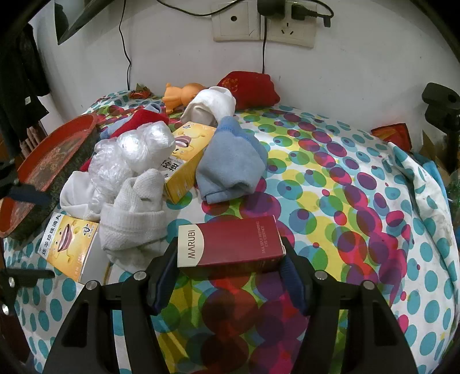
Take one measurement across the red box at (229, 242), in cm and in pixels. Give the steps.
True span ≈ 3.2 cm
Opposite edges: (227, 220), (232, 273)
Span in pixels = √((232 − 227)² + (273 − 220)²) = 53 px
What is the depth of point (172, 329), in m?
0.088
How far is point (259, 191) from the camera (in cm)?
15.8
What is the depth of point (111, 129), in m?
0.192
